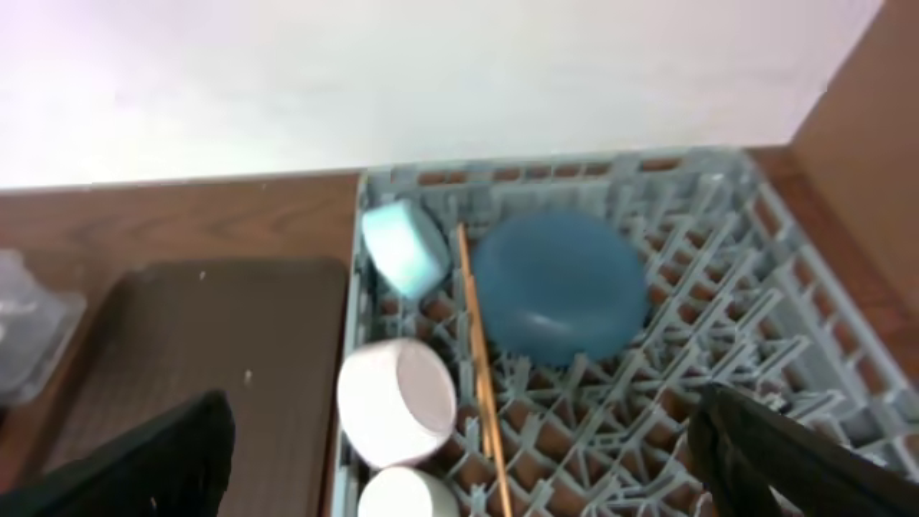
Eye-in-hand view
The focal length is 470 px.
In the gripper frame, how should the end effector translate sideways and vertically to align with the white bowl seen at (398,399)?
0.048 meters left; 0.195 meters down
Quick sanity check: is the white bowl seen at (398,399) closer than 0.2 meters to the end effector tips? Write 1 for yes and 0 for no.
0
